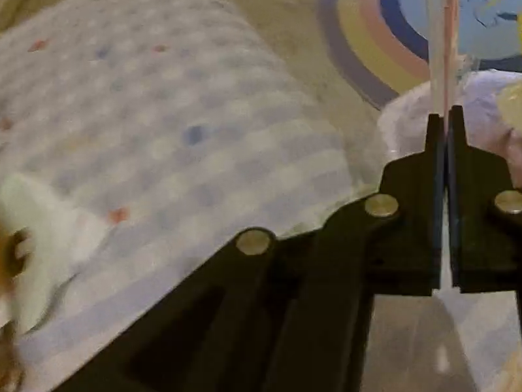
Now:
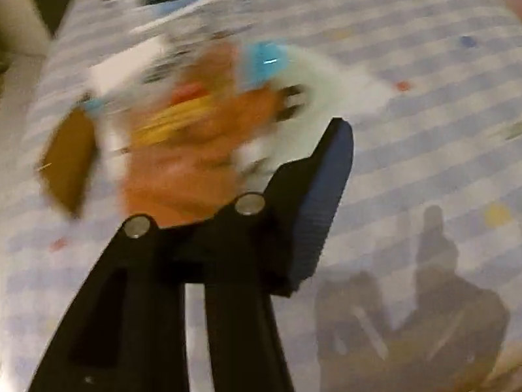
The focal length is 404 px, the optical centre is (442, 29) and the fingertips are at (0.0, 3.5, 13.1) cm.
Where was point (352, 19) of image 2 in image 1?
[85, 122]
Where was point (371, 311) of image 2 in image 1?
out of view
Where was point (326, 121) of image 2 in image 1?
[46, 276]
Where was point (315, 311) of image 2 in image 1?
out of view
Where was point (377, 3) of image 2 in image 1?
[112, 92]
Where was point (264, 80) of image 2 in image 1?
out of view
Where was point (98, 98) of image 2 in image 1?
out of view
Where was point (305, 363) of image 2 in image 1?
out of view
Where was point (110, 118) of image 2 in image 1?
out of view
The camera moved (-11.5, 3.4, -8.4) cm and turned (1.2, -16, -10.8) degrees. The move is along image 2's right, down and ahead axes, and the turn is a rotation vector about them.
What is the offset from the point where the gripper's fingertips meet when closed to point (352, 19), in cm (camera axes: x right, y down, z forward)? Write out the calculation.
Same point in image 1: (85, 122)
Lens distortion: too large to triangulate
Depth ~ 32.8 cm
Right of the camera = (x - centre x) * depth / focal length = (352 - 442) * 32.8 / 404 = -7.3 cm
Down from the camera = (y - centre y) * depth / focal length = (19 - 29) * 32.8 / 404 = -0.8 cm
From the fingertips = (right, down, depth) - fingertips = (-7.3, -0.8, 32.8) - (0.0, 3.5, 13.1) = (-7.3, -4.3, 19.7) cm
Between the fingers? no
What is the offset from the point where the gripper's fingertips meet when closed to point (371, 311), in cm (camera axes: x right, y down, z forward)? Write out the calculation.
Same point in image 1: out of view, so can't triangulate
Depth ~ 15.4 cm
Right of the camera ~ -3.3 cm
Down from the camera ~ 13.2 cm
From the fingertips = (right, down, depth) - fingertips = (-3.3, 13.2, 15.4) - (0.0, 3.5, 13.1) = (-3.3, 9.7, 2.3) cm
Between the fingers? no
